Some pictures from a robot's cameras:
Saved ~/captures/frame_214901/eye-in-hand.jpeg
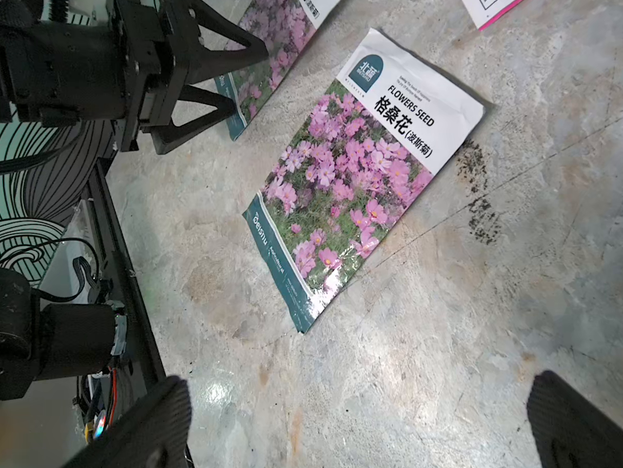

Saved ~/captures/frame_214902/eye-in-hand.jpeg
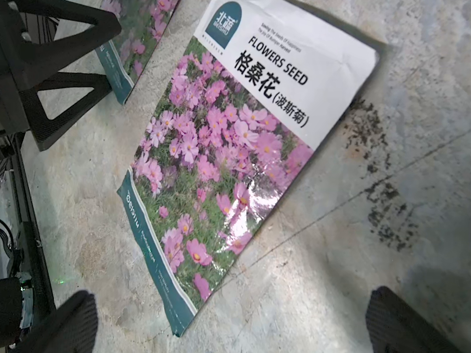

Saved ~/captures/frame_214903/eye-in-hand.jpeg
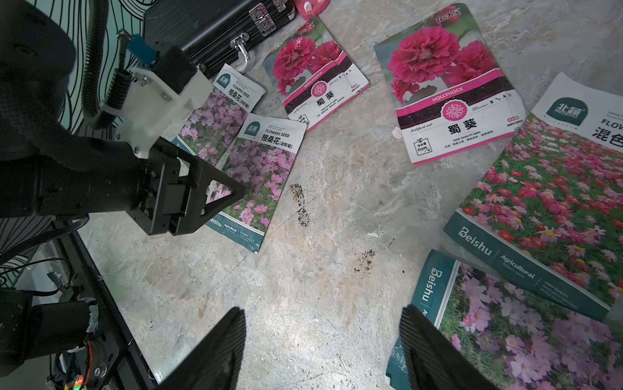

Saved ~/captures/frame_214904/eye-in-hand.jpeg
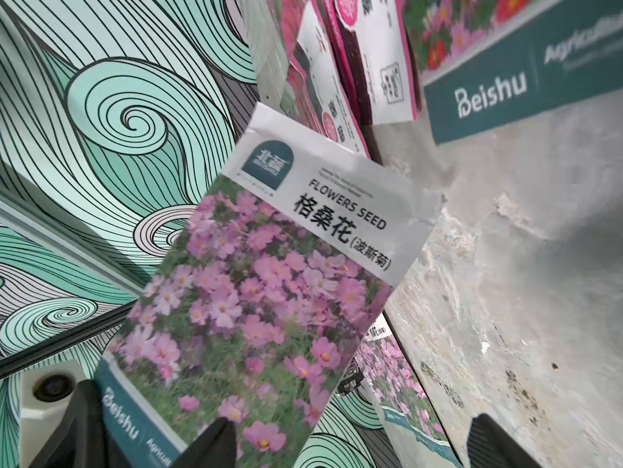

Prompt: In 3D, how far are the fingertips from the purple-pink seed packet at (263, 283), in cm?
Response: approximately 7 cm

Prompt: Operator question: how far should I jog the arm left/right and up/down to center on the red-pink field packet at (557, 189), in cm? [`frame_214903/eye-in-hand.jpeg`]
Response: 20 cm right, 1 cm up

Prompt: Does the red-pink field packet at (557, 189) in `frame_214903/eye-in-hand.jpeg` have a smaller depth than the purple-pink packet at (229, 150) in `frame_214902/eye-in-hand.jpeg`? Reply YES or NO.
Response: NO

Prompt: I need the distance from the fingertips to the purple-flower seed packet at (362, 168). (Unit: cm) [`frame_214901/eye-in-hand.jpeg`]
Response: approximately 15 cm

